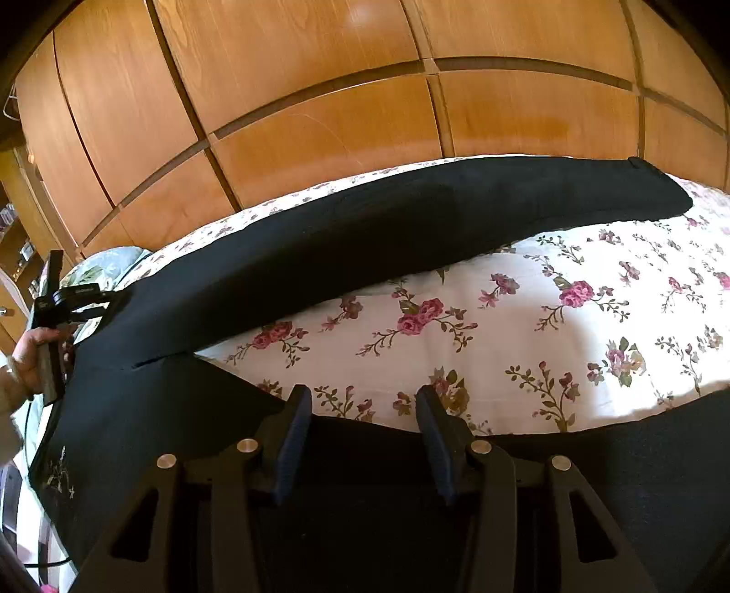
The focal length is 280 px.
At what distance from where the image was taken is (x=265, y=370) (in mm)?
165

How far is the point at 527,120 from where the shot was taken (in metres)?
0.281

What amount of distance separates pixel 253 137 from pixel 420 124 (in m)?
0.268

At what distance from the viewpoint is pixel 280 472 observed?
0.068 meters

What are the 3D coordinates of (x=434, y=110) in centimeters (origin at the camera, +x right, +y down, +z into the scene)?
(10.3, -29.4, 30.9)

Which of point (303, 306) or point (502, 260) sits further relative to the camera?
point (303, 306)

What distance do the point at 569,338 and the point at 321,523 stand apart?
0.141 meters

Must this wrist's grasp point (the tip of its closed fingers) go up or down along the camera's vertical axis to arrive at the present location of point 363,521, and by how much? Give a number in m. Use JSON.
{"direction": "down", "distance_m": 0.039}

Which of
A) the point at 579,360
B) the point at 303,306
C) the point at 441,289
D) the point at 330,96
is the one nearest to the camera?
the point at 579,360

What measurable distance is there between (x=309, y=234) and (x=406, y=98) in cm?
30.3

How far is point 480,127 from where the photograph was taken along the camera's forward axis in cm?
31.1

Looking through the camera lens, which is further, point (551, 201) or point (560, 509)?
point (551, 201)

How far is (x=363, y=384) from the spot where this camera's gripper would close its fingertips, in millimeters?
11

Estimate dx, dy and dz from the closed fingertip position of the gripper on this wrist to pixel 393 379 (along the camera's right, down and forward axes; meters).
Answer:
(0.014, -0.006, 0.007)

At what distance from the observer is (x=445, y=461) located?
71mm

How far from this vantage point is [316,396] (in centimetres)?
14.3

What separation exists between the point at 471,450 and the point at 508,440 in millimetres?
36

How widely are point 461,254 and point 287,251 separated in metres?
0.114

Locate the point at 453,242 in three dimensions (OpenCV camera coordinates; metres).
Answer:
(0.059, -0.048, 0.171)

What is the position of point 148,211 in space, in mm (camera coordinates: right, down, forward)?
(-505, -250, 485)

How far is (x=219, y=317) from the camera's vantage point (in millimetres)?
184

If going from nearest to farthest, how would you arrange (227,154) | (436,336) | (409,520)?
1. (409,520)
2. (436,336)
3. (227,154)

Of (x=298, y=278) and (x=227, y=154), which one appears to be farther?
(x=227, y=154)

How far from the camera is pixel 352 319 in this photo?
0.570 feet

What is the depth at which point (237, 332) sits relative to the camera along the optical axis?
0.632 ft

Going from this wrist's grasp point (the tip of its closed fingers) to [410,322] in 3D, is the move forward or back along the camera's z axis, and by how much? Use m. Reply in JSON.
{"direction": "forward", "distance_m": 0.029}

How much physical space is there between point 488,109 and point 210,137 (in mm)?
457
